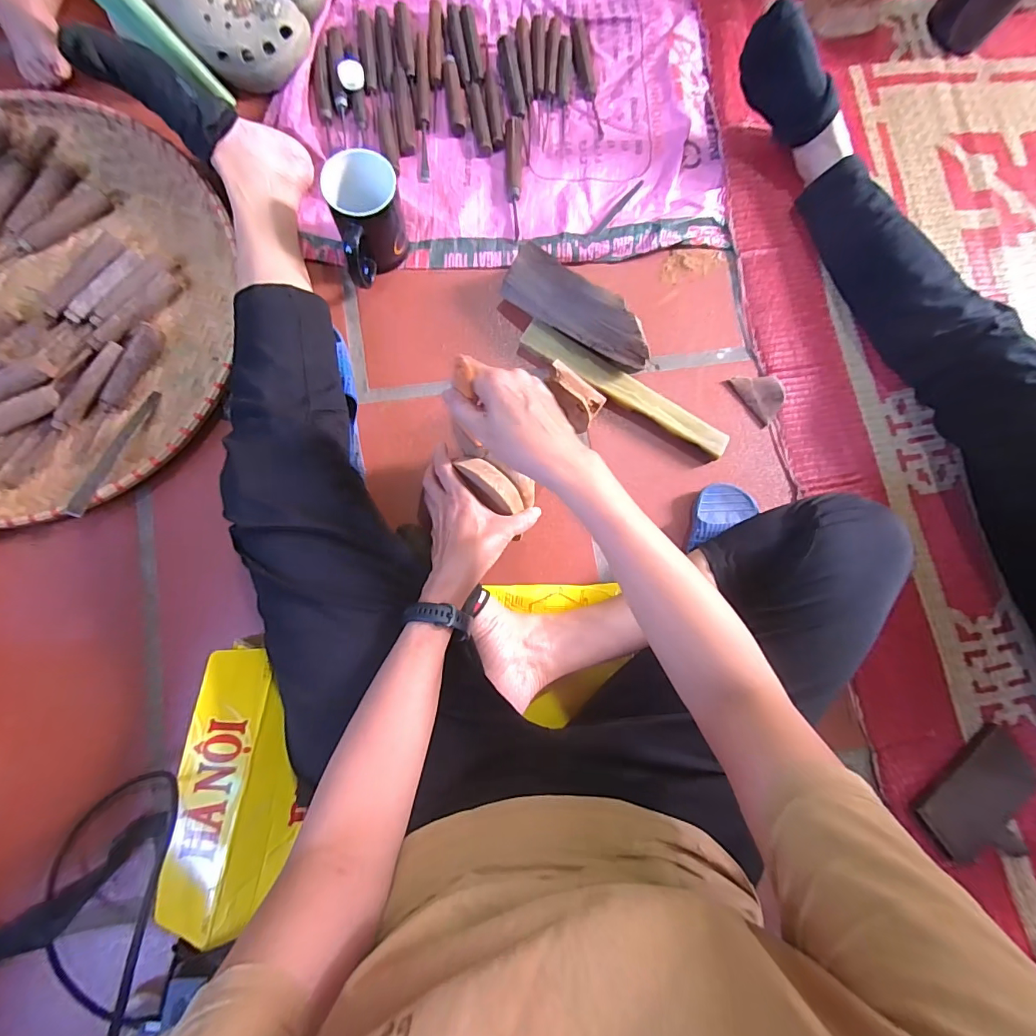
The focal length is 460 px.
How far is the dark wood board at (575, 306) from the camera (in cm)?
55.6
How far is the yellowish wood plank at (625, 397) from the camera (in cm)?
58.2
